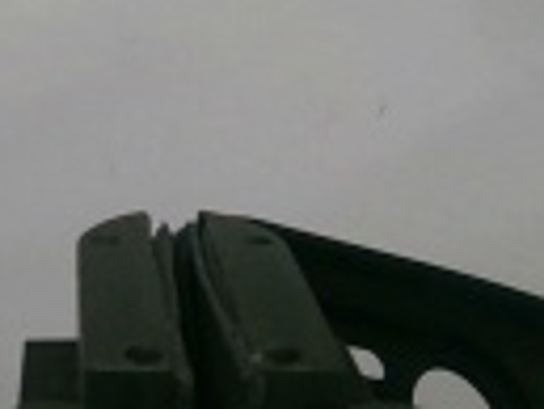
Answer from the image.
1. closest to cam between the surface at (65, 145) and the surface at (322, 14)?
the surface at (65, 145)
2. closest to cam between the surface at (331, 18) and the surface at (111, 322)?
the surface at (111, 322)
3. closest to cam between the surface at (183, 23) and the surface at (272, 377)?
the surface at (272, 377)
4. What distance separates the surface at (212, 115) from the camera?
approximately 287 mm
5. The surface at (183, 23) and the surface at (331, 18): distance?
approximately 51 mm
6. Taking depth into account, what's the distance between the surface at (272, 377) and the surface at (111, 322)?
approximately 17 mm
